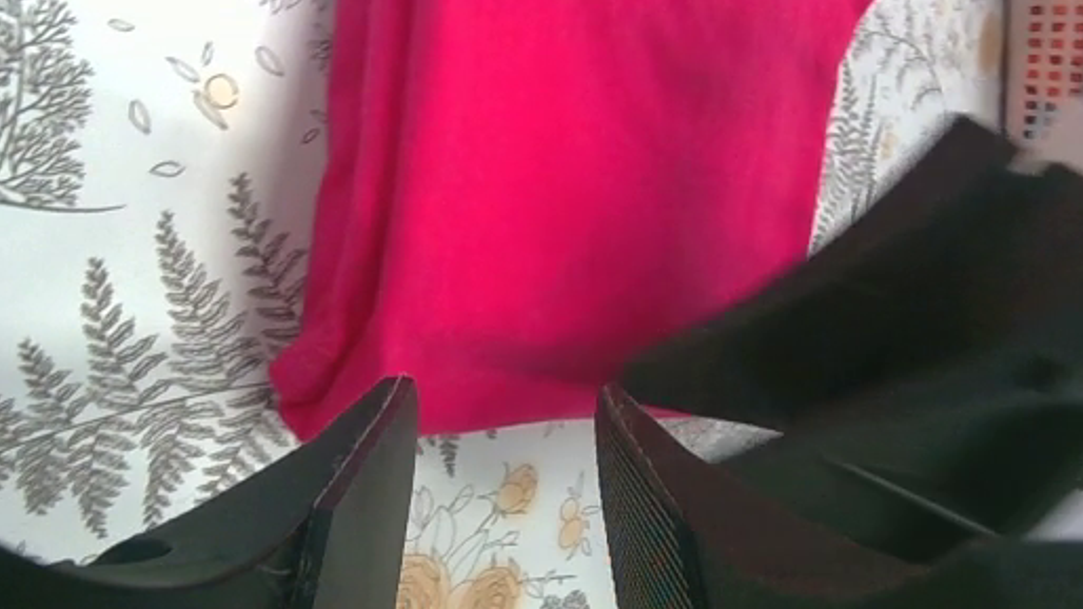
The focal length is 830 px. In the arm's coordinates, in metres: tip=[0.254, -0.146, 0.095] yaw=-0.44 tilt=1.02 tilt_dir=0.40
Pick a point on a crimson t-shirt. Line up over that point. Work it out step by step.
Crimson t-shirt: pixel (565, 85)
Spot straight below the gripper: (313, 347)
Gap right in the picture ≈ 0.074 m
Gap up in the picture ≈ 0.061 m
Picture right, in the arm's axes = (cos(yaw), sin(yaw)) = (cos(-0.44), sin(-0.44)) = (0.905, -0.426)
Picture up, in the arm's axes = (-sin(yaw), cos(yaw)) = (0.426, 0.905)
Move = gap right * picture right + gap up * picture up = 0.074 * (0.905, -0.426) + 0.061 * (0.426, 0.905) = (0.093, 0.024) m
New position = tip + move = (0.254, -0.146) + (0.093, 0.024) = (0.347, -0.122) m
Distance to move = sqrt(0.093^2 + 0.024^2) = 0.096 m
Lined up before the move (within 0.02 m)? 0.096 >= 0.02, so no
